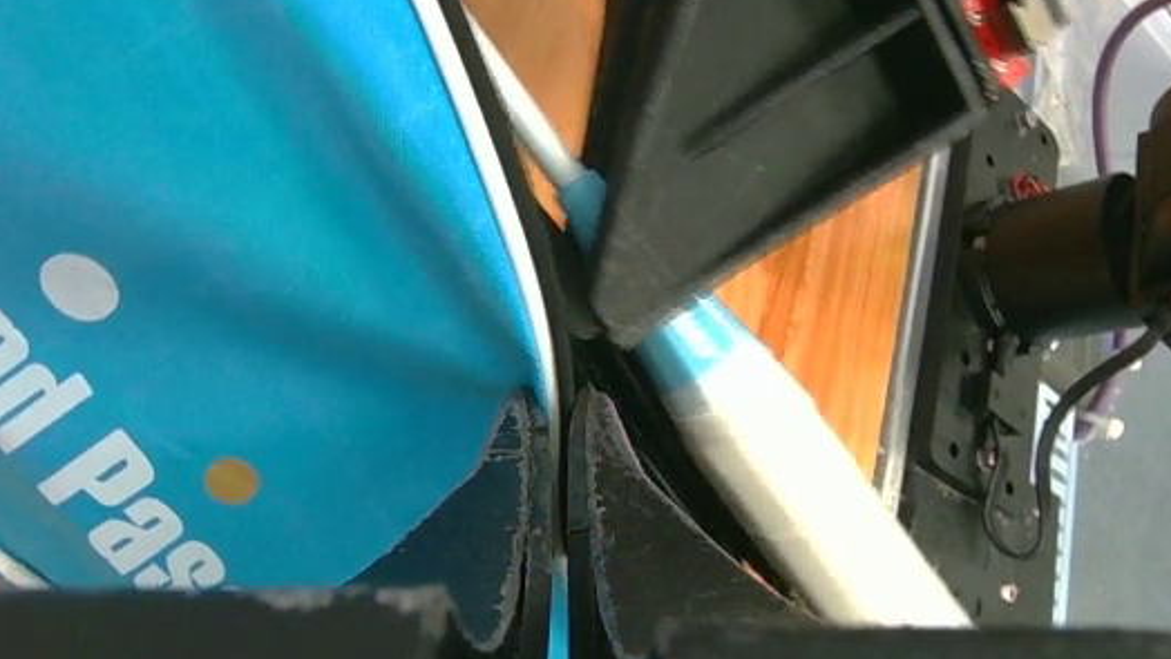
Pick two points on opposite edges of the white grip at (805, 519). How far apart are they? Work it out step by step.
True size ≈ 2.6 cm
Edge pixels: (764, 550), (865, 476)
Size in the image = √((865 - 764)² + (550 - 476)²) = 125 px
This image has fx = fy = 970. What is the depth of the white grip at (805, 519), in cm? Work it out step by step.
Depth = focal length × true size / size in the image = 970 × 2.6 / 125 = 20.2 cm
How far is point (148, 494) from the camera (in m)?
0.163
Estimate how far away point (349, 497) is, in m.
0.155
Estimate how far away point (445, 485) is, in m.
0.147
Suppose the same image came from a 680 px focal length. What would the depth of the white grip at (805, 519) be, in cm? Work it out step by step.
Depth = focal length × true size / size in the image = 680 × 2.6 / 125 = 14.1 cm
